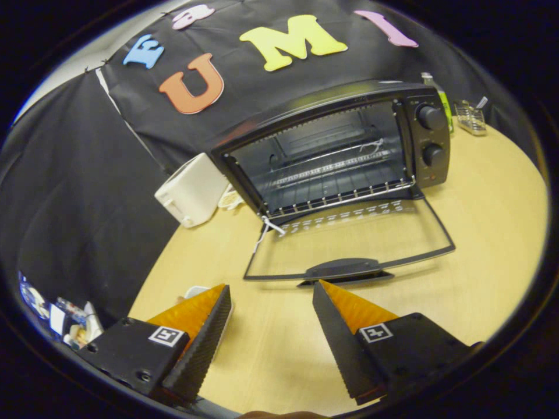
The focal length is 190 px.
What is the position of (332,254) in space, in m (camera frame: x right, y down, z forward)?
(0.077, 0.074, 0.254)

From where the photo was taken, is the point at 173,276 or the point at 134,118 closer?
the point at 173,276

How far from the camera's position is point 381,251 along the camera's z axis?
219 mm

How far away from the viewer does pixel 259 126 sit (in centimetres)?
21.6

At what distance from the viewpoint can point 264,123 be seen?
0.712 ft

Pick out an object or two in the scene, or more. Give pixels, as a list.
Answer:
- oven (336, 151)
- plate (195, 290)
- table (488, 203)

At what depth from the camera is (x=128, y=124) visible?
62.2cm

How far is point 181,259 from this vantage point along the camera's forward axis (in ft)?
1.361

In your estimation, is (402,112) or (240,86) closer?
(402,112)

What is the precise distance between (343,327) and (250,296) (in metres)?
0.217

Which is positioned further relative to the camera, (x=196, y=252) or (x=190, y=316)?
(x=196, y=252)

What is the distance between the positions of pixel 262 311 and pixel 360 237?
187 millimetres

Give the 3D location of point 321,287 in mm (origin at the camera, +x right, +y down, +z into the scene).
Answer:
(32, 68, 128)

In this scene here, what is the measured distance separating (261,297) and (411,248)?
228 millimetres

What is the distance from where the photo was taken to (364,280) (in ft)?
0.644

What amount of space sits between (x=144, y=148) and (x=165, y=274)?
0.771 metres

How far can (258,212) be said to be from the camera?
325mm

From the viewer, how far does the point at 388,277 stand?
18.8cm
